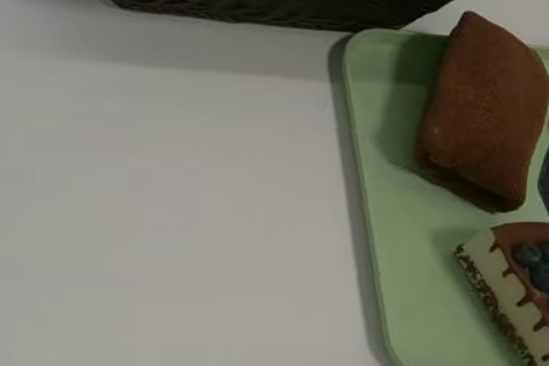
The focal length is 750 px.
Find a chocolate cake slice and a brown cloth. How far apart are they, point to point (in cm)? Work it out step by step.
Chocolate cake slice: pixel (512, 259), depth ≈ 42.9 cm
Brown cloth: pixel (481, 124), depth ≈ 46.4 cm
Offset across the image ≈ 8.1 cm
Depth offset = 46.4 - 42.9 = 3.5 cm
Total distance = √(offset across the image² + depth offset²) = √(8.1² + 3.5²) = 8.8 cm
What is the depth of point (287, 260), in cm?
45.3
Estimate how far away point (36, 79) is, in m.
0.483
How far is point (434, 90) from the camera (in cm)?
48.6
